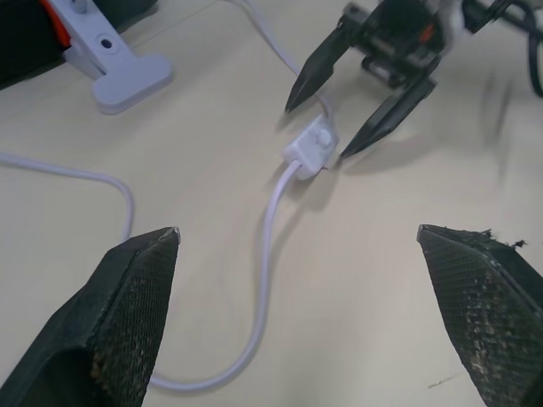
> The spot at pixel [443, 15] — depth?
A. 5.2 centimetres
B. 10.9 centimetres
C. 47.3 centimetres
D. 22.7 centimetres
D. 22.7 centimetres
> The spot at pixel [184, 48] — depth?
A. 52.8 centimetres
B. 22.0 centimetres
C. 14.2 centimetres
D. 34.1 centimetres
D. 34.1 centimetres
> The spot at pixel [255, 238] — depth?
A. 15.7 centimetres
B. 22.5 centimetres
B. 22.5 centimetres
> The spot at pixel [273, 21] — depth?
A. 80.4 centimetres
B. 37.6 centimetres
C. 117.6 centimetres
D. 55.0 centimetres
B. 37.6 centimetres
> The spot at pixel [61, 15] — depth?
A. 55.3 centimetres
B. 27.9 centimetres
B. 27.9 centimetres
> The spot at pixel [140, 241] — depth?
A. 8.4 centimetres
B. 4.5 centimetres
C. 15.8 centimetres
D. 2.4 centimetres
A. 8.4 centimetres
